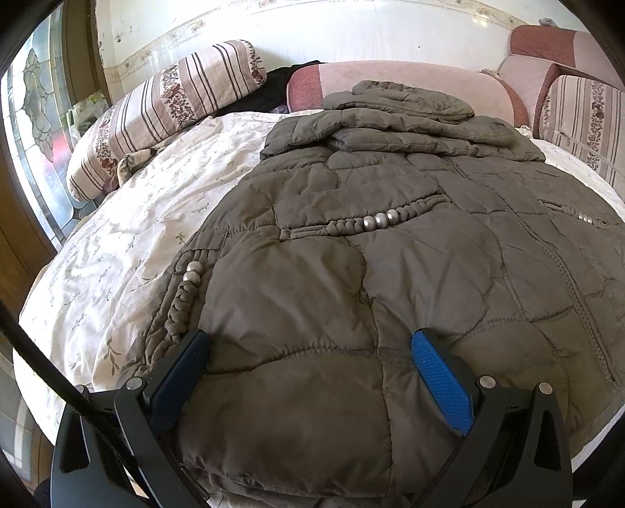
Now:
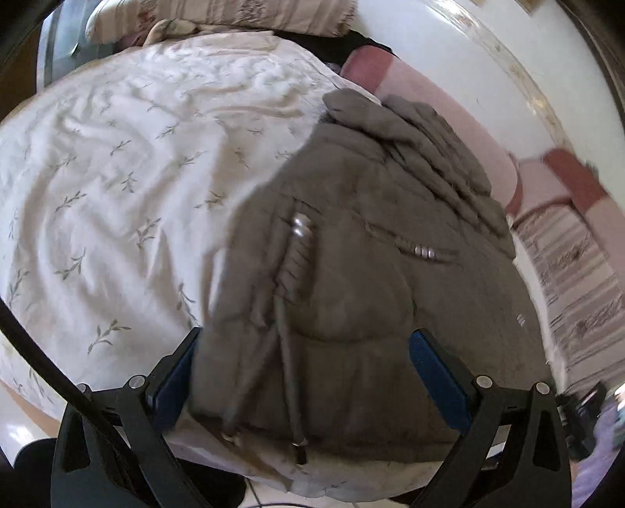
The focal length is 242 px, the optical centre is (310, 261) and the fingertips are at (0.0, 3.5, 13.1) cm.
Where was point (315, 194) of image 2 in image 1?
[215, 235]
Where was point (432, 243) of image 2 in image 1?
[395, 202]
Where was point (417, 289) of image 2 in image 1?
[371, 268]
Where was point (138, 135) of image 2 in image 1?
[115, 259]
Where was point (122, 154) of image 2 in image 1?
[105, 278]
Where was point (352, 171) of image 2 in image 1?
[265, 190]
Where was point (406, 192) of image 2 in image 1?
[350, 170]
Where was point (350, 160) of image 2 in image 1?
[262, 181]
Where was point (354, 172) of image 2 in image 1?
[268, 190]
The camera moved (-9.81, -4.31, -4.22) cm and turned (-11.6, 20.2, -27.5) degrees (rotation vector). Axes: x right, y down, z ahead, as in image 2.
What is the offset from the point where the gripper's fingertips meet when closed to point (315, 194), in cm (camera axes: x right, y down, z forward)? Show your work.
In image 1: (215, 235)
Lens distortion: small
With the camera's turn undone = (215, 235) rotated by (11.6, -20.2, 27.5) degrees = (133, 93)
Shift in x = 133 - 315 = -182 px
Pixels from centre = 133 - 310 = -177 px
Depth = (focal length * move right - pixels from centre * move ahead) / shift = (242 * (-9.81) - (-177) * (-4.22)) / (-182) = (-2374.02 - 746.94) / (-182) = -3120.96 / (-182) = 17.1 cm
Right of the camera = (x - centre x) * depth / focal length = (315 - 310) * 17.1 / 242 = 0.4 cm
Down from the camera = (y - centre y) * depth / focal length = (194 - 261) * 17.1 / 242 = -4.7 cm
Offset = (right, down, depth) - fingertips = (0.4, -4.7, 17.1) - (0.0, 3.5, 13.1) = (0.4, -8.2, 4.0) cm
Between the fingers? no
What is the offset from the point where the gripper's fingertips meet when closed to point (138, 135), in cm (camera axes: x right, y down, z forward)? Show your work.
In image 1: (115, 259)
Lens distortion: too large to triangulate
Depth ≈ 15.2 cm
Right of the camera ≈ -15.3 cm
Down from the camera ≈ -11.2 cm
Offset = (right, down, depth) - fingertips = (-15.3, -11.2, 15.2) - (0.0, 3.5, 13.1) = (-15.3, -14.7, 2.1) cm
Between the fingers? no
